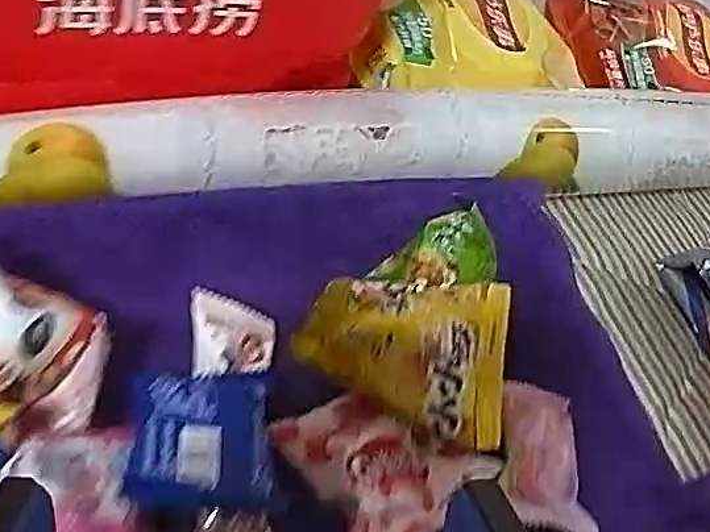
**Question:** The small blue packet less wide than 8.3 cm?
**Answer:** yes

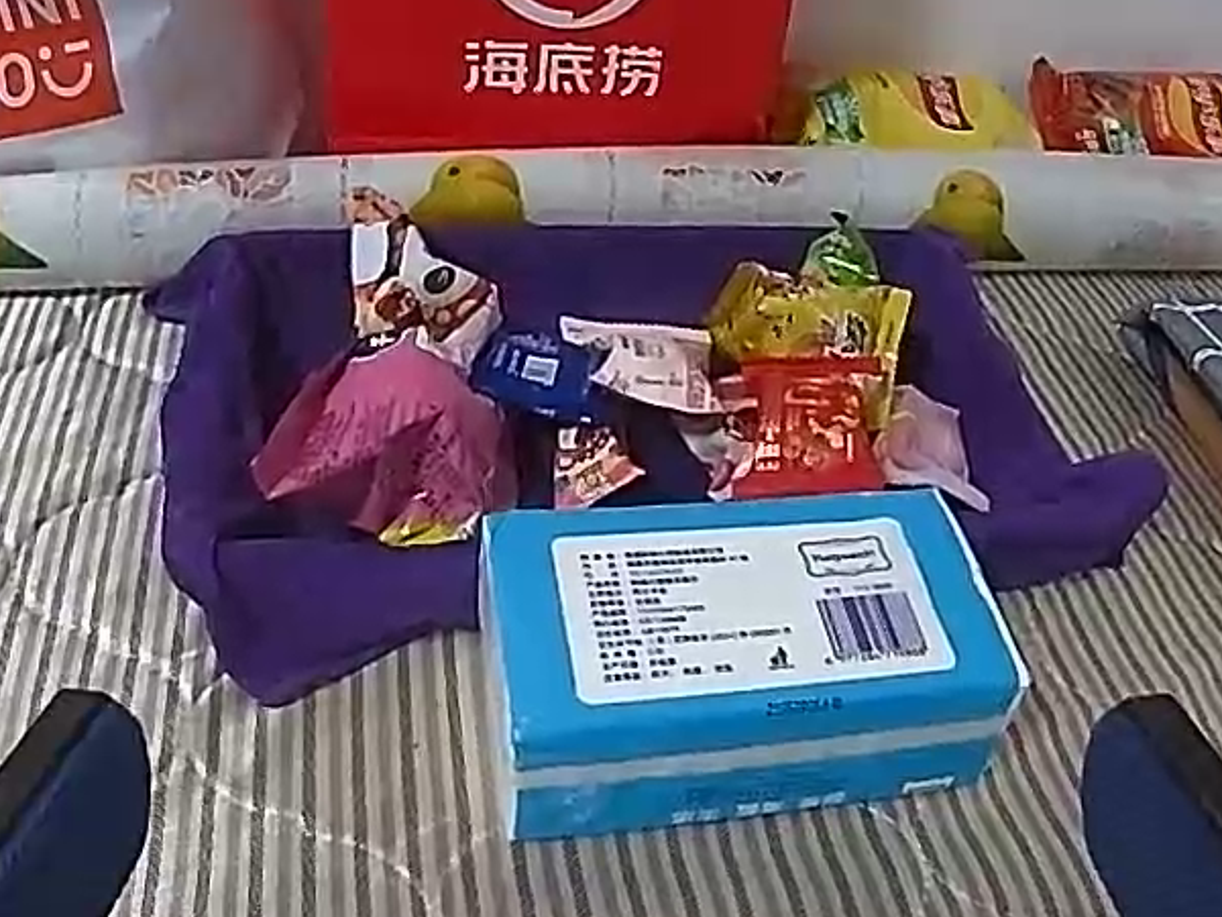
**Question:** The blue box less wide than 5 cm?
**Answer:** no

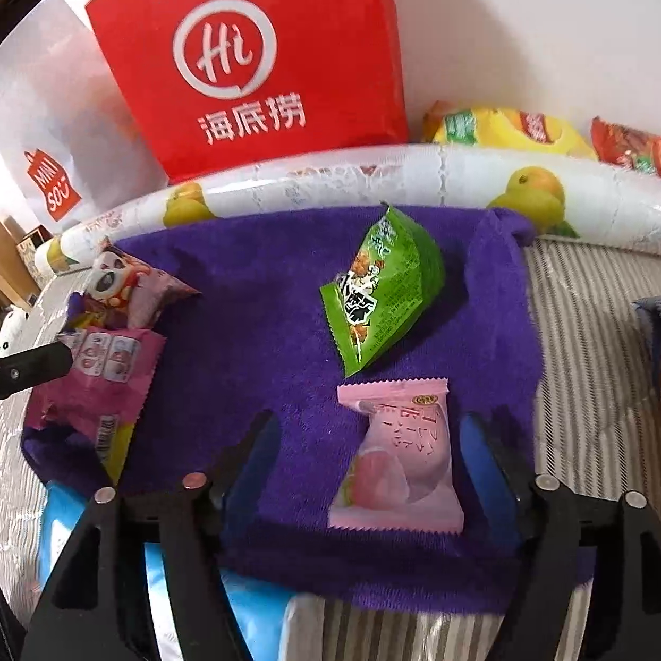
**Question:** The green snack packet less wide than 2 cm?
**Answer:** no

